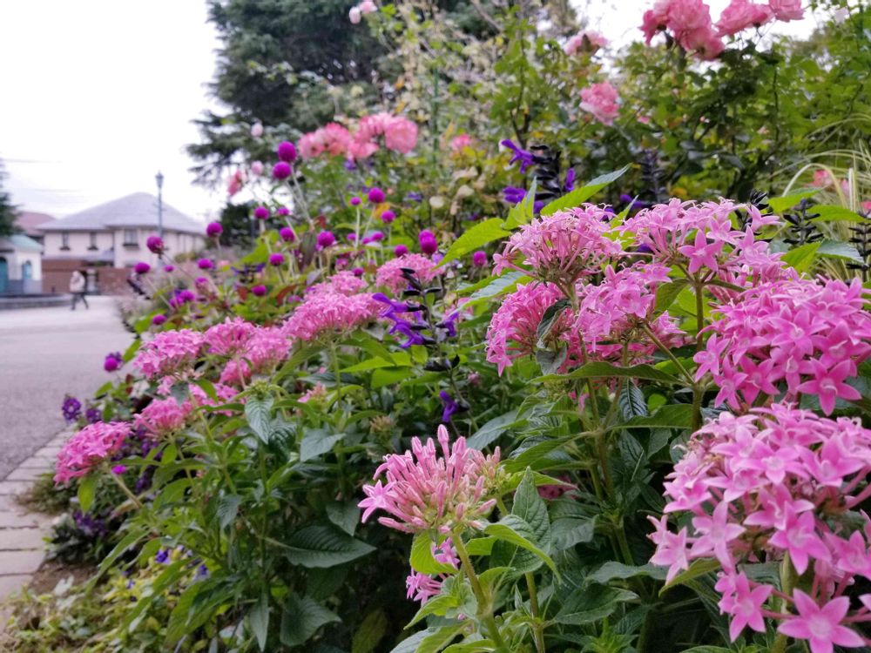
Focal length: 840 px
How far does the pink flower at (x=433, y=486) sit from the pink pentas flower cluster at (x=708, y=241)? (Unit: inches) 7.1
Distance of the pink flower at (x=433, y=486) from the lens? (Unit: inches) 16.0
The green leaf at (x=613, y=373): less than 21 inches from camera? Yes
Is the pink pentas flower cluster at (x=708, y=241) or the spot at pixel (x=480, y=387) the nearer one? pink pentas flower cluster at (x=708, y=241)
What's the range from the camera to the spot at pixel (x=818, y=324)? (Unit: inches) 15.5
